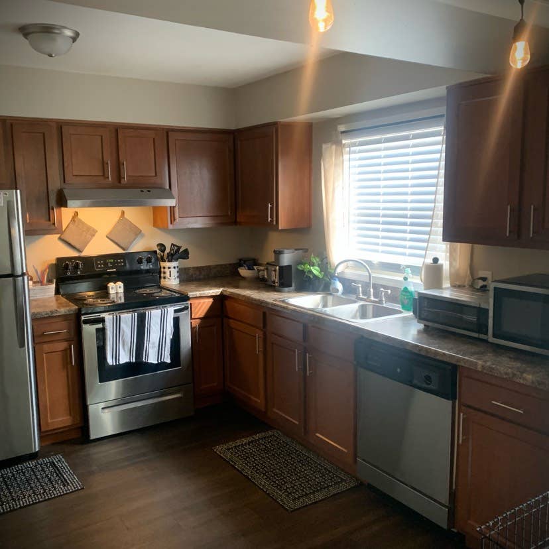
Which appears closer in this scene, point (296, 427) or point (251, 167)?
point (296, 427)

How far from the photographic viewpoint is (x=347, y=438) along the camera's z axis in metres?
3.03

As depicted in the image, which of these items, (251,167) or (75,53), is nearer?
(75,53)

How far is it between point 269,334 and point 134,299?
94cm

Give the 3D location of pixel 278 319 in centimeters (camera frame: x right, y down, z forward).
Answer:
(2, 28, 350)

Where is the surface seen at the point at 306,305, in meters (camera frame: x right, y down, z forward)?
(0.22, 0.21, 3.72)

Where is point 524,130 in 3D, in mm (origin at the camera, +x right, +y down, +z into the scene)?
(1071, -619, 2367)

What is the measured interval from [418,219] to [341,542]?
5.99 ft

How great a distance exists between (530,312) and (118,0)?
75.5 inches

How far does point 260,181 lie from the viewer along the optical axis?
413 cm

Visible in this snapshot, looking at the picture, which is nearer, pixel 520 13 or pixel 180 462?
pixel 520 13

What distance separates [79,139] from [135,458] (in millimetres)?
2139

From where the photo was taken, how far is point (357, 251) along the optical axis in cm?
384

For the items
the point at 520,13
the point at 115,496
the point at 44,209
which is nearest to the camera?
the point at 520,13

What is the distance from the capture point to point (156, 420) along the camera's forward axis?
3814 millimetres

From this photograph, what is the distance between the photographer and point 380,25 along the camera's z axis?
2.06m

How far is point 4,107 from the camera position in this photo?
11.6 ft

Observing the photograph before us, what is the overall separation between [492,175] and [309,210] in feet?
5.75

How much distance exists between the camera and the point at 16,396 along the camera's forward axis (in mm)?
3275

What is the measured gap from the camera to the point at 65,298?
12.5 feet

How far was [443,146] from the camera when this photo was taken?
3.03m

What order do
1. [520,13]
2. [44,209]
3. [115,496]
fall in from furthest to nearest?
[44,209]
[115,496]
[520,13]

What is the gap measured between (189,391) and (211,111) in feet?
7.00
